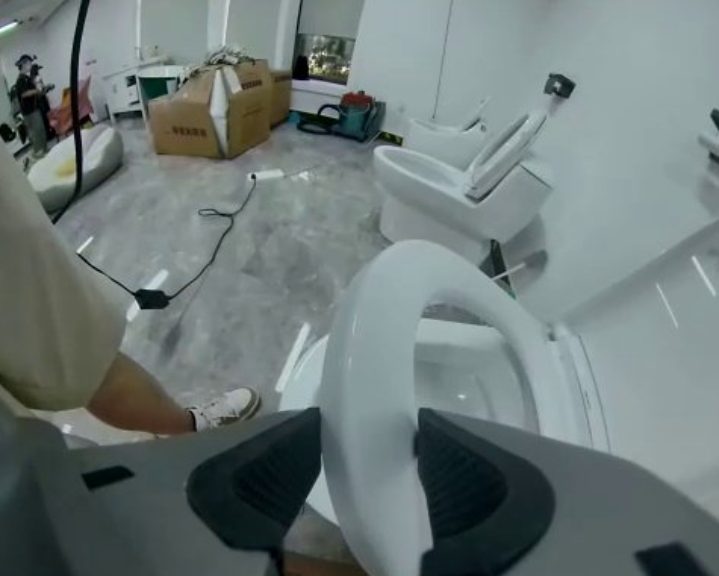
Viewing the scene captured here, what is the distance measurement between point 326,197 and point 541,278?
48.39 inches

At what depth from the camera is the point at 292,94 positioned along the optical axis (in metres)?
2.142

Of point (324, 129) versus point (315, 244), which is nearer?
point (315, 244)

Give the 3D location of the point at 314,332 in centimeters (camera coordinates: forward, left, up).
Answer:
(79.8, 16.3, -15.9)

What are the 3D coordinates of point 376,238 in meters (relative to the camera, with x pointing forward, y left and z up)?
(1.190, -0.087, 0.261)

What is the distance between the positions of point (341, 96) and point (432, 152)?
4.461 ft

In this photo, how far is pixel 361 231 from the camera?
1204 mm

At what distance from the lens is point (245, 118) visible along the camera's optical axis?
1.396 meters

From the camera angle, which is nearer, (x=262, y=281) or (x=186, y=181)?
(x=262, y=281)

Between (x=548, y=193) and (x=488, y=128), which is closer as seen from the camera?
(x=548, y=193)

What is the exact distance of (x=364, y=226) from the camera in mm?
1236

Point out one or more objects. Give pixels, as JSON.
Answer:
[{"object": "glossy white oval toilet seat", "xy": [362, 353]}]

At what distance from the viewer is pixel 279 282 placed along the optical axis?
0.903m

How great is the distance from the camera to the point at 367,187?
1537 mm

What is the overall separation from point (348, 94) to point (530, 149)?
1985 millimetres

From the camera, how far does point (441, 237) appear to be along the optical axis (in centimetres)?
104.2

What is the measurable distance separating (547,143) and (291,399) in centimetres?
166.7

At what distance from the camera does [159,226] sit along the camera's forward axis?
3.160ft
